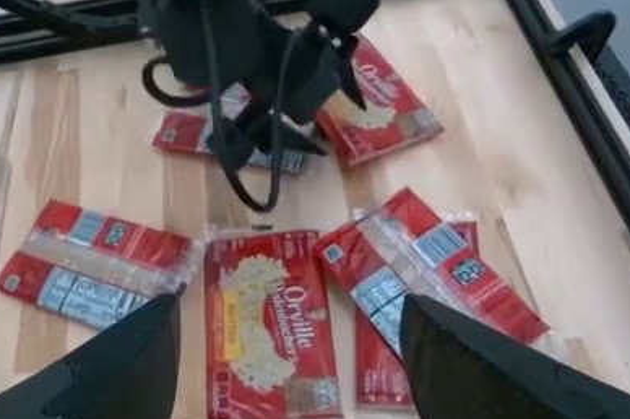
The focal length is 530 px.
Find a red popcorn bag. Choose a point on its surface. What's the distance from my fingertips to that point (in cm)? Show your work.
Where the fingertips would meet: at (296, 317), depth: about 10.9 cm
Red popcorn bag: at (96, 263), depth: about 47.8 cm
Forward = object depth - fingertip depth = 47.8 - 10.9 = 36.9 cm
Right of the fingertips: about -14.6 cm
Down from the fingertips: about 1.4 cm
Total distance = sqrt(forward^2 + right^2 + down^2) = sqrt(36.9^2 + (-14.6)^2 + 1.4^2) = 39.7 cm
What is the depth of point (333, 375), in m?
0.403
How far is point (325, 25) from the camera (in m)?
0.422
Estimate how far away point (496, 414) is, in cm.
7.2
